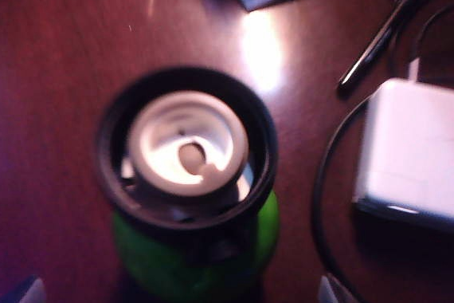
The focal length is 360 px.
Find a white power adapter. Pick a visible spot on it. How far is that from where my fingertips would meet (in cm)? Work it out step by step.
Where the fingertips would meet: pixel (182, 280), depth ≈ 9.6 cm
White power adapter: pixel (412, 164), depth ≈ 20.2 cm
Ahead = object depth − fingertip depth = 20.2 − 9.6 = 10.6 cm
Right of the fingertips ≈ 11.8 cm
Down from the fingertips ≈ -2.3 cm
Distance = √(ahead² + right² + down²) = √(10.6² + 11.8² + (-2.3)²) = 16.0 cm
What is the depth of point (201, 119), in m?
0.127
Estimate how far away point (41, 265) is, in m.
0.212
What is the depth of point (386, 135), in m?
0.209
